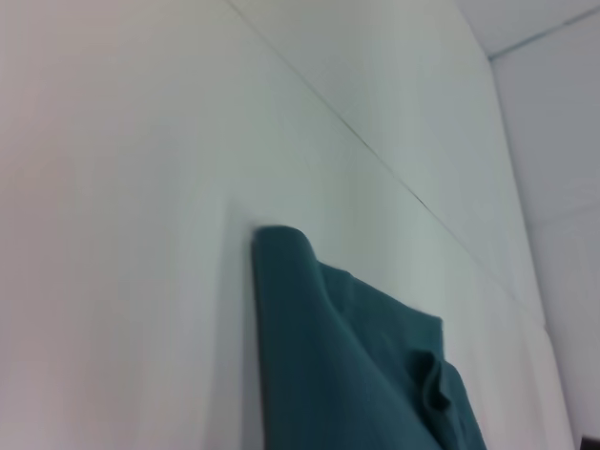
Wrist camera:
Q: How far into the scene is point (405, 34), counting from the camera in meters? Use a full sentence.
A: The image puts point (405, 34) at a depth of 0.733 m.
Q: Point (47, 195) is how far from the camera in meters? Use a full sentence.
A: Point (47, 195) appears at a camera distance of 0.226 m.
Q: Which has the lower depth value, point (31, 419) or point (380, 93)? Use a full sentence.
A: Between point (31, 419) and point (380, 93), the lens is nearest to point (31, 419).
